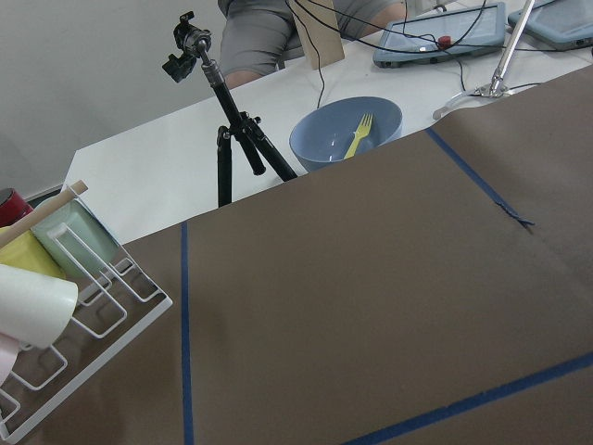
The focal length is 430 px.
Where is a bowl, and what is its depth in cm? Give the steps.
Position in the image: (320, 139)
Edges: (291, 148), (399, 108)
Size in the image = sqrt((399 - 291)**2 + (148 - 108)**2) = 115 px
Physical size ~ 19.4 cm
Distance from the camera = focal length * physical size / size in the image = 430 * 19.4 / 115 = 72.5 cm
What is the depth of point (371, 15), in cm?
125.9
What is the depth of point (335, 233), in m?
0.546
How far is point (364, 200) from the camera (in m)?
0.572
